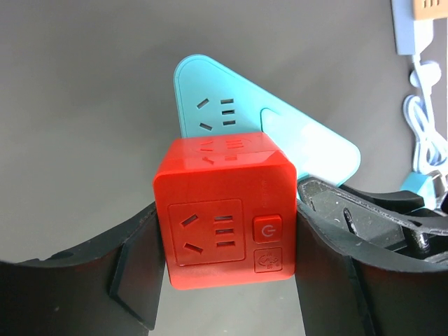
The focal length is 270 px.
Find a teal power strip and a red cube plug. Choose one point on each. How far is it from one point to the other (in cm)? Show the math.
Teal power strip: pixel (220, 103), depth: about 15.7 cm
Red cube plug: pixel (225, 188), depth: about 10.9 cm
Offset across the image: about 4.6 cm
Depth offset = 15.7 - 10.9 = 4.8 cm
Total distance = sqrt(offset across the image^2 + depth offset^2) = sqrt(4.6^2 + 4.8^2) = 6.6 cm
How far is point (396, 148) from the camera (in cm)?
44.8
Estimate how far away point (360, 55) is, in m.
0.338
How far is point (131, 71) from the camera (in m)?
0.203
